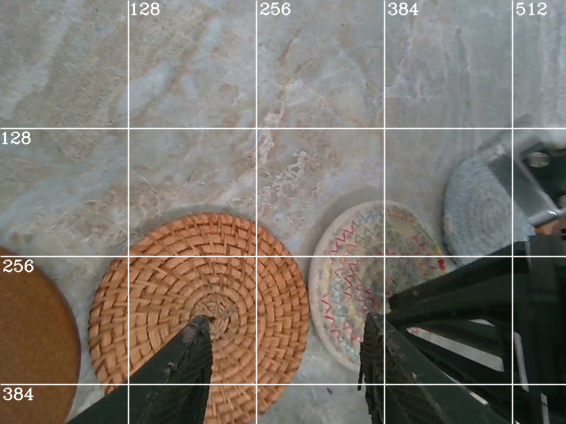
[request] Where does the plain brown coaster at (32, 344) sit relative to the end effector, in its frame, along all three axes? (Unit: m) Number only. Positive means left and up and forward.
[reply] (0.098, -0.033, 0.024)
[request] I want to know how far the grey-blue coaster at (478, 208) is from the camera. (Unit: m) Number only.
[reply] 0.262
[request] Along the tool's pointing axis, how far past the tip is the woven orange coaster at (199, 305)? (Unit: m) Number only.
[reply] 0.058
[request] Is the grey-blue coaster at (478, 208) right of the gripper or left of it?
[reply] right
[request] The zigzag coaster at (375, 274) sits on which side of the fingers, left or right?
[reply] right
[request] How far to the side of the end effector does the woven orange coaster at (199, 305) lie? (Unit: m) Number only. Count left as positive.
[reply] 0.041
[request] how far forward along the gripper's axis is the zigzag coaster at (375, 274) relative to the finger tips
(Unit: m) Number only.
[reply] 0.102
